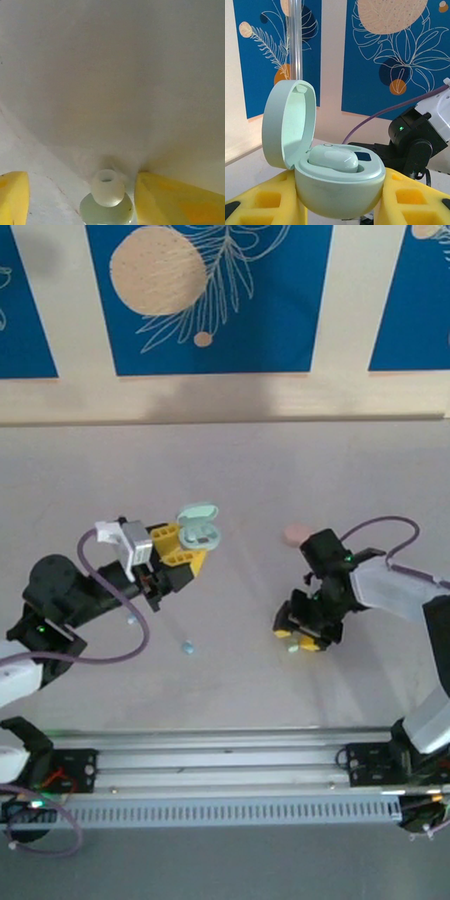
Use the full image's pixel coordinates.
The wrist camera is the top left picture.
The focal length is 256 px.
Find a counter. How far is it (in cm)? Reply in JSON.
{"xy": [66, 34], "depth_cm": 6.7}
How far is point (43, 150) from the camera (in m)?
0.10
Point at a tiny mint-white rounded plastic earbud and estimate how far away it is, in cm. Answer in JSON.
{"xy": [106, 200], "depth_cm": 8.6}
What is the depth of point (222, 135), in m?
0.07
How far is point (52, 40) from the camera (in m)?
0.07
